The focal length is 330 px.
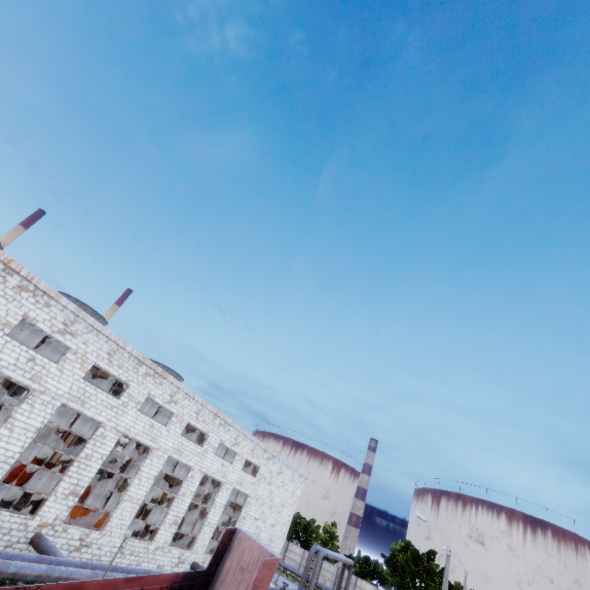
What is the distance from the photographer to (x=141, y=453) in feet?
137

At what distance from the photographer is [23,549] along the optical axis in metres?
17.6

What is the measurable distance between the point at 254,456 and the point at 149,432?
13.0m

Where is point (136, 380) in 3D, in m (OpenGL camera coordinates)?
(-10.47, -5.72, -22.33)

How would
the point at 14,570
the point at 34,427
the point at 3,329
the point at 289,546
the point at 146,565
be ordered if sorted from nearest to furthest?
the point at 14,570
the point at 3,329
the point at 34,427
the point at 146,565
the point at 289,546

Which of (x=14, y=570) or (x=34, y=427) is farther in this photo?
(x=34, y=427)

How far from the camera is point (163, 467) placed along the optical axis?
3961 centimetres

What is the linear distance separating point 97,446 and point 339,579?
132 feet

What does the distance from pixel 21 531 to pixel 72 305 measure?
11699mm

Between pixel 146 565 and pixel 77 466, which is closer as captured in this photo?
pixel 77 466

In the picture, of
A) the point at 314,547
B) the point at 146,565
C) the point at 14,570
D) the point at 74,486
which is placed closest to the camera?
the point at 14,570

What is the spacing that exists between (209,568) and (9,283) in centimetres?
1596

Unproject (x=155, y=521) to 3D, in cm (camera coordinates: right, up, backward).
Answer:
(-1456, -2392, -3557)

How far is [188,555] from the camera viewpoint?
26547mm

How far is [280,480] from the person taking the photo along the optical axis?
36662mm

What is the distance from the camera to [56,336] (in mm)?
18420

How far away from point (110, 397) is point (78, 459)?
360 centimetres

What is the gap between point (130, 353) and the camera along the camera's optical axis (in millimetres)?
21716

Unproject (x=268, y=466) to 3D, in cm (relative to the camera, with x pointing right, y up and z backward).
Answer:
(-264, -1796, -3482)

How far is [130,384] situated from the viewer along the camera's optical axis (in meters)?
22.0

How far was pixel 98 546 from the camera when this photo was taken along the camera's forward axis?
817 inches

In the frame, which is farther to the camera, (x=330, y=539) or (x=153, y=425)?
(x=330, y=539)

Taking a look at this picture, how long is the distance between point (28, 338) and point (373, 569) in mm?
53984
